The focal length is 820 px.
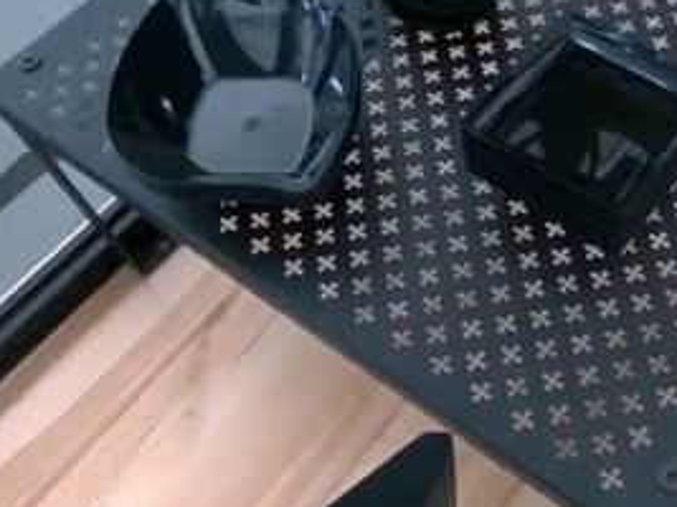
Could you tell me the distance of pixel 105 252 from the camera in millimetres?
473

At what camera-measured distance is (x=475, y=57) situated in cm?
32.8

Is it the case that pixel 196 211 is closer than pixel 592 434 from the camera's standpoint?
No

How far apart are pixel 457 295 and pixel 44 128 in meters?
0.181

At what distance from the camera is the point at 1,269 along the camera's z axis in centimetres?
161.2

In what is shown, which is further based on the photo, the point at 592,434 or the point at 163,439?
the point at 163,439

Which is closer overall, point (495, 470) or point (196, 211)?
point (196, 211)

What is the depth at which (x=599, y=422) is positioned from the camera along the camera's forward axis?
0.774ft

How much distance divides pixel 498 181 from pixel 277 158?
8.1cm

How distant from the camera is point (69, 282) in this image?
1.539ft

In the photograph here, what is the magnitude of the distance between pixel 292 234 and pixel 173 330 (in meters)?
0.175

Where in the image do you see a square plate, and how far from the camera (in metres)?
(589, 117), 0.262 metres

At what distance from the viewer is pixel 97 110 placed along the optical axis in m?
0.352

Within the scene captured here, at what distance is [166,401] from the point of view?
0.431 m

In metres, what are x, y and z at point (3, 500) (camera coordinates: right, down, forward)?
(-0.156, 0.119, 0.421)

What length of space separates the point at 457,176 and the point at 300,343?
0.164 meters

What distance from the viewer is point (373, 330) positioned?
27.1cm

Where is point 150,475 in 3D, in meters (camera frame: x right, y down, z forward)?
(-0.087, 0.107, 0.410)
